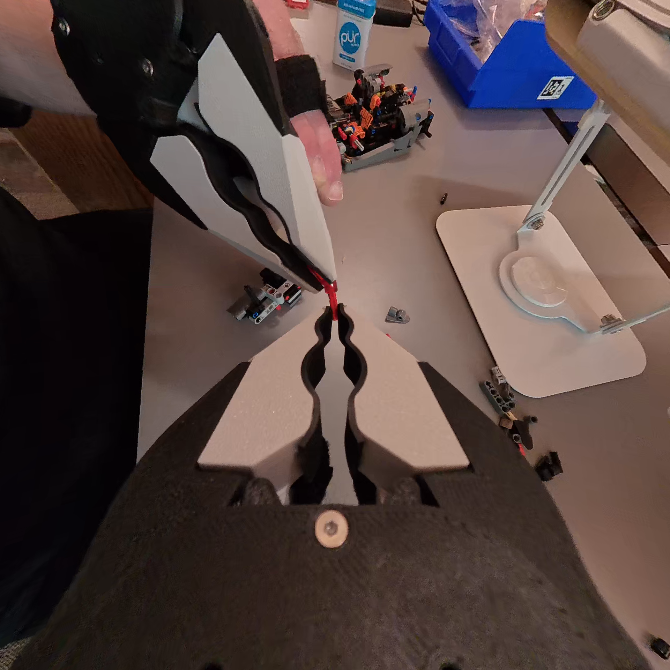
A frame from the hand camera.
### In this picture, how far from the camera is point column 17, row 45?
0.206 meters

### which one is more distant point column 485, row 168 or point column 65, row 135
point column 65, row 135

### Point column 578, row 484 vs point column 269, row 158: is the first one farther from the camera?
yes

